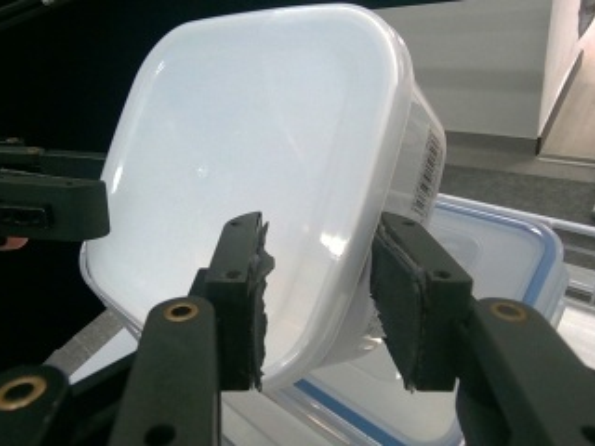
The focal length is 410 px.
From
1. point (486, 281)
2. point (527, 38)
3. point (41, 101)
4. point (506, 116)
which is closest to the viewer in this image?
point (486, 281)

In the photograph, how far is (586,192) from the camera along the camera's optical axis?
55.30 inches

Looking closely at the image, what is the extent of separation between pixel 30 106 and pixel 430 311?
1.163m

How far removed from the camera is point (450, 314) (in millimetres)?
75

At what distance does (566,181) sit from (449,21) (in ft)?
2.317

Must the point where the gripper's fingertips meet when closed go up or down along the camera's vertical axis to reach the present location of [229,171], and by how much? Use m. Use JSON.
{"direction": "up", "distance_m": 0.029}

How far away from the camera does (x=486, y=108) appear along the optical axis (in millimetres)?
1612

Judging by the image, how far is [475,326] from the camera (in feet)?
0.229

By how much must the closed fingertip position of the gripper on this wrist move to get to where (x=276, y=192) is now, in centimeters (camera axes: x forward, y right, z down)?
(5.0, -1.4, -1.9)

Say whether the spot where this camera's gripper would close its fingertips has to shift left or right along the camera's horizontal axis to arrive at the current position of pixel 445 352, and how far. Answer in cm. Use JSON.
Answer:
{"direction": "right", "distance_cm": 2.3}

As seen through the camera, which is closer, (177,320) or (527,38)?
(177,320)

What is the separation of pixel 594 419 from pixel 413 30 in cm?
171.9

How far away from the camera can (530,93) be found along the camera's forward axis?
4.861 feet

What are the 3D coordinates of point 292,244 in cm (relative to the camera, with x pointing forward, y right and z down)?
(13.8, -0.2, 0.7)

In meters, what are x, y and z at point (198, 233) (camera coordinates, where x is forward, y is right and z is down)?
(0.183, -0.046, 0.005)

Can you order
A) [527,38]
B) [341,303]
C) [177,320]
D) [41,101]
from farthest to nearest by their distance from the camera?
[527,38] > [41,101] > [341,303] > [177,320]

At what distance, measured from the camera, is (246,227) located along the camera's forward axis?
0.096m

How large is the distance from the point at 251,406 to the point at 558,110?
1.989 meters

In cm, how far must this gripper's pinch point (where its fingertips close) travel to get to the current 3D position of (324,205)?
2.2

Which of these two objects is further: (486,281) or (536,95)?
(536,95)

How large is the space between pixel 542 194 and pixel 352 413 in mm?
1564

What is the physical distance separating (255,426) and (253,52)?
19.1cm

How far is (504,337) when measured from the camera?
0.064 m

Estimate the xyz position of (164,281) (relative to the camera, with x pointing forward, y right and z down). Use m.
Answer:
(0.189, -0.063, 0.028)

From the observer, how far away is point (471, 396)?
0.070 m

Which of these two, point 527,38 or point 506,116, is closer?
point 527,38

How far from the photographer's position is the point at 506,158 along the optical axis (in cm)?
162.7
